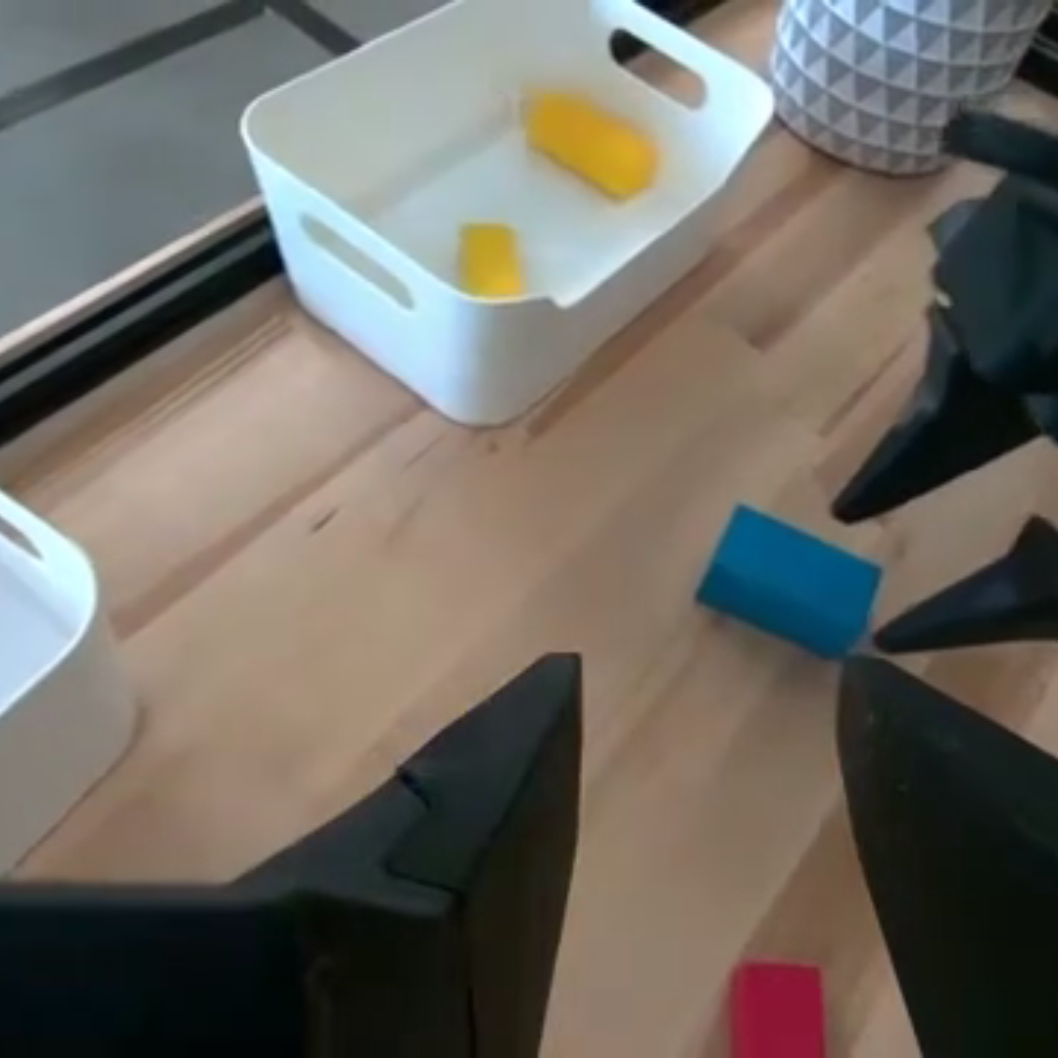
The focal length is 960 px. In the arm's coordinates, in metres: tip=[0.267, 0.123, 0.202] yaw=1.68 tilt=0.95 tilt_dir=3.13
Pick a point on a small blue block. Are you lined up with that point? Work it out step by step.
Small blue block: at (786, 583)
Spot straight below the gripper: (553, 997)
Error right in the picture ≈ 0.075 m
Error up in the picture ≈ 0.134 m
Picture right, in the arm's axes = (cos(yaw), sin(yaw)) = (cos(1.68), sin(1.68)) = (-0.109, 0.994)
Picture up, in the arm's axes = (-sin(yaw), cos(yaw)) = (-0.994, -0.109)
Move = error right × picture right + error up × picture up = 0.075 × (-0.109, 0.994) + 0.134 × (-0.994, -0.109) = (-0.141, 0.060) m
New position = tip + move = (0.267, 0.123) + (-0.141, 0.060) = (0.126, 0.183) m
Length of the move = √((-0.141)² + 0.060²) = 0.153 m
Lined up (within 0.02 m)? 0.153 ≥ 0.02, so no
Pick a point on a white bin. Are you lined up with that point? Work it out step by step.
White bin: at (386, 145)
Spot straight below the gripper: (553, 997)
Error right in the picture ≈ -0.099 m
Error up in the picture ≈ 0.347 m
Picture right, in the arm's axes = (cos(yaw), sin(yaw)) = (cos(1.68), sin(1.68)) = (-0.109, 0.994)
Picture up, in the arm's axes = (-sin(yaw), cos(yaw)) = (-0.994, -0.109)
Move = error right × picture right + error up × picture up = -0.099 × (-0.109, 0.994) + 0.347 × (-0.994, -0.109) = (-0.334, -0.136) m
New position = tip + move = (0.267, 0.123) + (-0.334, -0.136) = (-0.067, -0.013) m
Length of the move = √((-0.334)² + (-0.136)²) = 0.361 m
Lined up (within 0.02 m)? 0.361 ≥ 0.02, so no
